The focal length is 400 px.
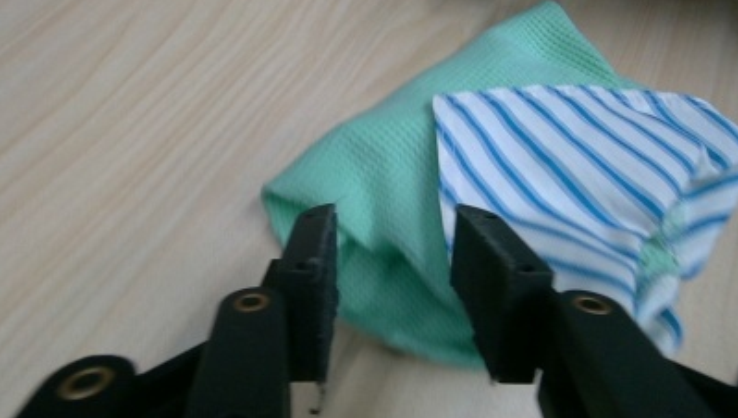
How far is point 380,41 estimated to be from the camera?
20.1 centimetres

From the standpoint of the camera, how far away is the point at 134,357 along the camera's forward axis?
0.434ft

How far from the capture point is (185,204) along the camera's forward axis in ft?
0.51

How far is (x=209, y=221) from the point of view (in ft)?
0.51

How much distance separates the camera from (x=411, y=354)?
142mm

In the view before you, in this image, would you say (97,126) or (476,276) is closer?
(476,276)

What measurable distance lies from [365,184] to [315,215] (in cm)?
4.2

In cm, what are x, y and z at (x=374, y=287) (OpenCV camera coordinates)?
(0.2, 2.7, 13.6)

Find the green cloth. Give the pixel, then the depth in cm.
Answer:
(385, 167), 13.7 cm

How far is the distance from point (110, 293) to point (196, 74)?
3.98 inches

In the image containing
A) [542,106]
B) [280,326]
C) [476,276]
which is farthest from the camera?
[542,106]

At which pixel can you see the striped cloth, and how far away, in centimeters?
(563, 167), 13.9 centimeters

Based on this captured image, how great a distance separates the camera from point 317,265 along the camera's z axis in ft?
0.25

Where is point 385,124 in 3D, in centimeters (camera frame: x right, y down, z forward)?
(0.6, -3.0, 14.3)

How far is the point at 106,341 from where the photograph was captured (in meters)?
0.13

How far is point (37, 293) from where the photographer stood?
13.7 cm

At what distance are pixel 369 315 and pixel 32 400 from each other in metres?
0.10

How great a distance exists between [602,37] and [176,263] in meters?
0.24

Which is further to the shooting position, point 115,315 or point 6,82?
point 6,82
